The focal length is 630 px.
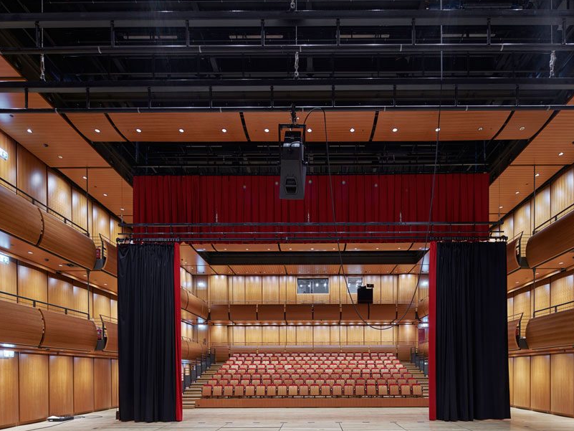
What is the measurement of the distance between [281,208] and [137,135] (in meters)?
3.57

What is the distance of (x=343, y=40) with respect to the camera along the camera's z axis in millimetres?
11057

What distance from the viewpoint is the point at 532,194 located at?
17703 millimetres

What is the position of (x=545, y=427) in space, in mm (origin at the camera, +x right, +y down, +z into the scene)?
(5123, 4203, 12134)

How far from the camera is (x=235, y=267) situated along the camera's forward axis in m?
23.2

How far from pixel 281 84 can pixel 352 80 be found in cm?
90

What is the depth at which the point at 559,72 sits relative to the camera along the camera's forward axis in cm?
1120

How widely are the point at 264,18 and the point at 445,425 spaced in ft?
29.1

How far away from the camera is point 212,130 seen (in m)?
12.1

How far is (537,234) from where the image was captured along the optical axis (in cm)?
1495

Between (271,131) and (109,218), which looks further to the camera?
(109,218)

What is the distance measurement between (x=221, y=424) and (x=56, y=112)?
7.71 meters

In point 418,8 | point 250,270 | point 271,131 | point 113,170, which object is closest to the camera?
point 418,8

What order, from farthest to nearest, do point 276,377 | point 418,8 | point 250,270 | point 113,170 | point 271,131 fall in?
1. point 250,270
2. point 276,377
3. point 113,170
4. point 271,131
5. point 418,8

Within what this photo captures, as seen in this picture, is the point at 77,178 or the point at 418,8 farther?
the point at 77,178

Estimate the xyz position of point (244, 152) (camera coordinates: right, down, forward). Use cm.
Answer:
(-111, -163, 1633)

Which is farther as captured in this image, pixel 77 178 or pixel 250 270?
pixel 250 270

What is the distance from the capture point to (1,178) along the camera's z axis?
38.8ft

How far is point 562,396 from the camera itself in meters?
16.1

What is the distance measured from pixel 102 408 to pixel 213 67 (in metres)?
12.1

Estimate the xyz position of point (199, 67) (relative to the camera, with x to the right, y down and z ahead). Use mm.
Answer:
(-1674, -2848, 12164)

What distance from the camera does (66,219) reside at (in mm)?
15630

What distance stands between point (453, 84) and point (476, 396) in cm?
760
